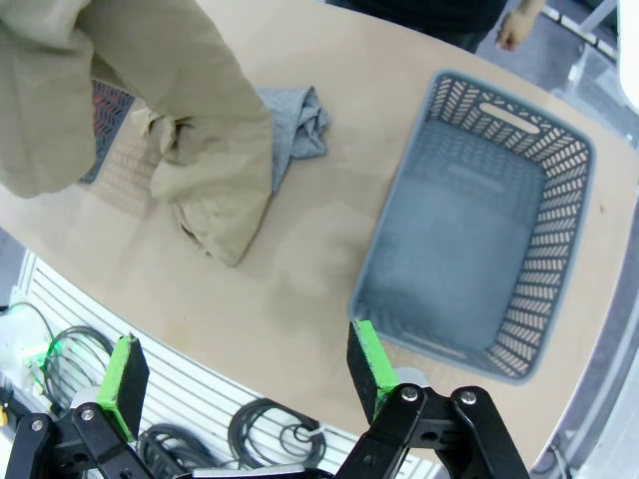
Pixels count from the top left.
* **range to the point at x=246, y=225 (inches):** 18.0
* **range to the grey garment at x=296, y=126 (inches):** 17.9
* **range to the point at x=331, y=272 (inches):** 18.9
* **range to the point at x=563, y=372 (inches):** 16.9
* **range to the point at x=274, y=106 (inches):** 18.1
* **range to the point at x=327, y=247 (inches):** 19.0
